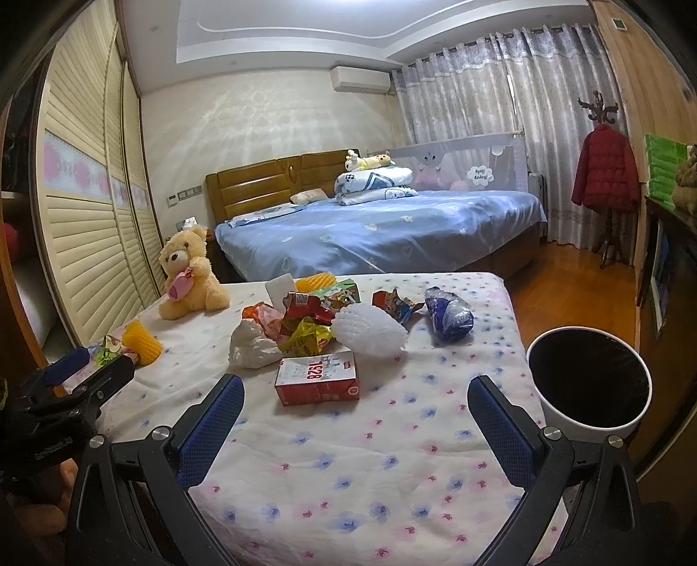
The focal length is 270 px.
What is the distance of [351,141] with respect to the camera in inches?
110.57

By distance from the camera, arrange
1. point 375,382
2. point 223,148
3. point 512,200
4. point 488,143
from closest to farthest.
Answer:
point 375,382 → point 512,200 → point 488,143 → point 223,148

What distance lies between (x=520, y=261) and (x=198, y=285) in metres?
1.657

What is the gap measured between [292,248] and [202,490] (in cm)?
66.0

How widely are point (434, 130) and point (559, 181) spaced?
1.603 meters

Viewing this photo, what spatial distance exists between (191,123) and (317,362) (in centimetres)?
280.3

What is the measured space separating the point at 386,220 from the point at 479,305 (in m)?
0.566

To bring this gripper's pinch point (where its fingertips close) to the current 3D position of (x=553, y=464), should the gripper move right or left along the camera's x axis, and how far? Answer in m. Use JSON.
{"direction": "right", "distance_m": 0.053}

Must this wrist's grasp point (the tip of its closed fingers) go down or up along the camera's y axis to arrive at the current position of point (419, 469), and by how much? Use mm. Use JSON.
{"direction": "down", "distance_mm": 97}

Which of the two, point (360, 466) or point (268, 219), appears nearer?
point (360, 466)

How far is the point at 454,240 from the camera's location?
947 millimetres

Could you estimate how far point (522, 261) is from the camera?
145.4 cm

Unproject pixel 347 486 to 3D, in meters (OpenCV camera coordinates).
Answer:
(-0.005, 0.146, 0.172)

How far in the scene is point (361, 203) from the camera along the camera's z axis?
6.180 feet

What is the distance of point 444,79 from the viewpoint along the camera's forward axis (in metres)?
2.147

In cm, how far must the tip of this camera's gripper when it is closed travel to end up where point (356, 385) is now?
13.5

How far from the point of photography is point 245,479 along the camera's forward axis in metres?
0.183

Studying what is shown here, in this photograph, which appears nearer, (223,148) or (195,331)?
(195,331)

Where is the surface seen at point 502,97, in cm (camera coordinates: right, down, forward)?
(145.3, -197.5, 175.5)

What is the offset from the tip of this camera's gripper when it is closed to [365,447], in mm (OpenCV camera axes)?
(9, 91, 77)

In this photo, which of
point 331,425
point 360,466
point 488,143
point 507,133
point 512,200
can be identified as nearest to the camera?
point 360,466

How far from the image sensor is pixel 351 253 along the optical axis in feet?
2.421

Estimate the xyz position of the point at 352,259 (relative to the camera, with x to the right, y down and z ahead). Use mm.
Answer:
(-3, -109, 736)

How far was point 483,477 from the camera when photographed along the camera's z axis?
0.504 ft

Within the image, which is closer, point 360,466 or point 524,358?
point 360,466

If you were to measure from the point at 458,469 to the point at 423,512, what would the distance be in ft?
0.147

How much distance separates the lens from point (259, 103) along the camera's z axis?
2.125 meters
